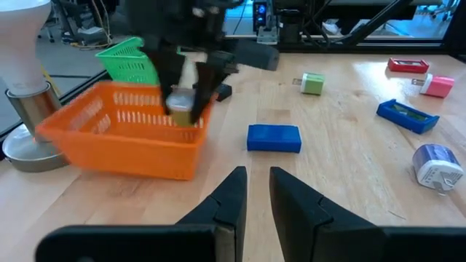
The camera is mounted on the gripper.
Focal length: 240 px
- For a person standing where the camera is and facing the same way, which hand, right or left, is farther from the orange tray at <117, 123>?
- Right.
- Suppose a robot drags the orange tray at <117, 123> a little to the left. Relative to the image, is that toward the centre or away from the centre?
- Away from the centre.
